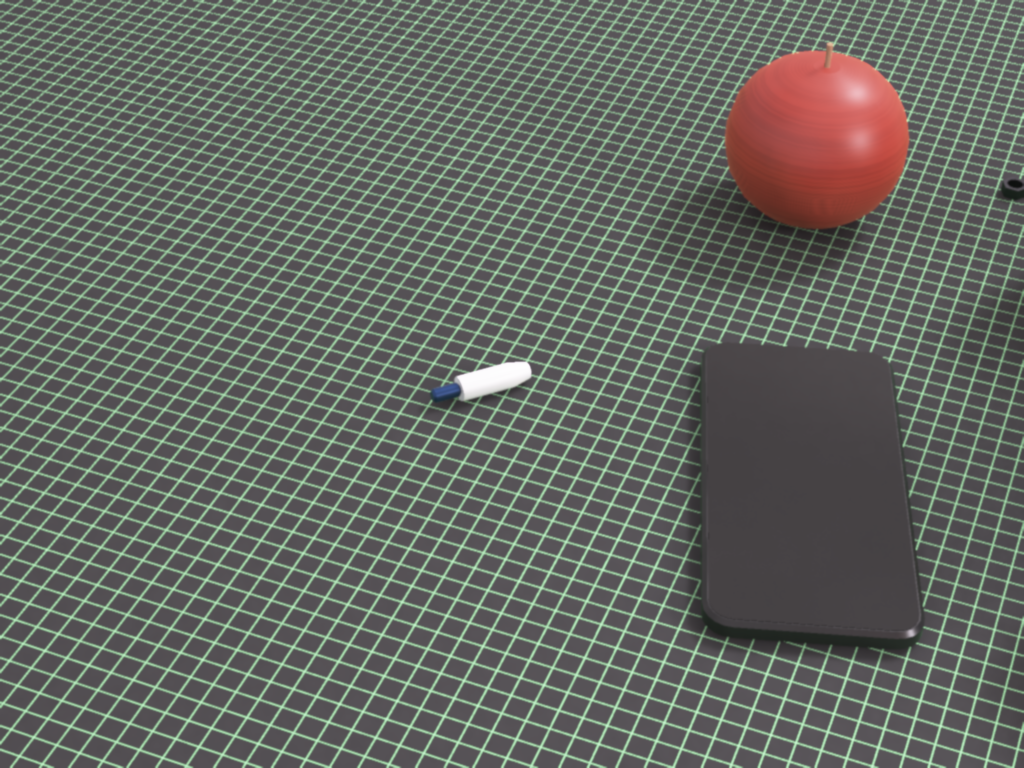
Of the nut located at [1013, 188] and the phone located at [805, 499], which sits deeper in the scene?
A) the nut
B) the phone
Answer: A) the nut
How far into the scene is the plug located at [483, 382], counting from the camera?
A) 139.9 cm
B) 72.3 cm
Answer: B) 72.3 cm
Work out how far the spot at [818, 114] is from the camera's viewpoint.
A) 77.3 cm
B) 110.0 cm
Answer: A) 77.3 cm
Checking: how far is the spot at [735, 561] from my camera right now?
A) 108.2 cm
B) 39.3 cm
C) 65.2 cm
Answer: C) 65.2 cm
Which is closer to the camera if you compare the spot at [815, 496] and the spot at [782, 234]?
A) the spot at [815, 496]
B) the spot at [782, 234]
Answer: A) the spot at [815, 496]
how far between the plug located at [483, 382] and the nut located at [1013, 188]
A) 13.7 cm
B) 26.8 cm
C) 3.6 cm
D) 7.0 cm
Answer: B) 26.8 cm
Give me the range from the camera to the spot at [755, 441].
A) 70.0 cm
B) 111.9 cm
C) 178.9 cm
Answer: A) 70.0 cm
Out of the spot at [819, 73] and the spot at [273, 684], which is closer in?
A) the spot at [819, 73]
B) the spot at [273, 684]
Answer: B) the spot at [273, 684]
